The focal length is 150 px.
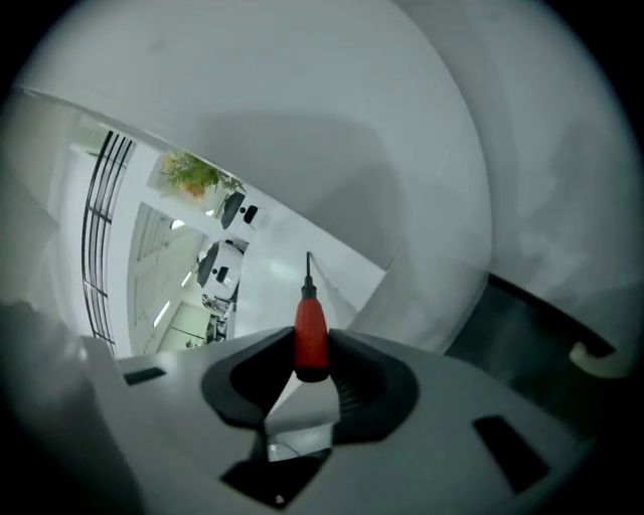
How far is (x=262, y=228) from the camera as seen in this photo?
2.577ft

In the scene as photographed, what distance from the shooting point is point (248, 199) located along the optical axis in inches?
49.73

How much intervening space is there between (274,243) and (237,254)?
1291mm

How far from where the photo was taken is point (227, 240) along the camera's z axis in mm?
1961

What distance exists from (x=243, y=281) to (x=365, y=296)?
0.60 metres

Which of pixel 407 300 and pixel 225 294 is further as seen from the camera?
pixel 225 294

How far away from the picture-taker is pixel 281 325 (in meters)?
0.20

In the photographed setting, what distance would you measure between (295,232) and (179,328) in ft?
20.35

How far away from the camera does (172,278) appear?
337.0cm

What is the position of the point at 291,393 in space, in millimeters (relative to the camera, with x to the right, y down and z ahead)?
(-23, 144, 129)

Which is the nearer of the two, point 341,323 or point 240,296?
point 341,323

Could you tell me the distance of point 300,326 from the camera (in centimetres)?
10.1

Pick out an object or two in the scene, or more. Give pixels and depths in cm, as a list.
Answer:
- screwdriver [312, 337]: 9.7 cm

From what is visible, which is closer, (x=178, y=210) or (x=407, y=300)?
(x=407, y=300)

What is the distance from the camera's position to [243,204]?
1.26m

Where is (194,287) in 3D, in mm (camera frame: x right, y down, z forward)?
(-4396, 1078, 4807)

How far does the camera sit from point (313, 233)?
0.24 metres

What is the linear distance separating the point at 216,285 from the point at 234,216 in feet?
2.35
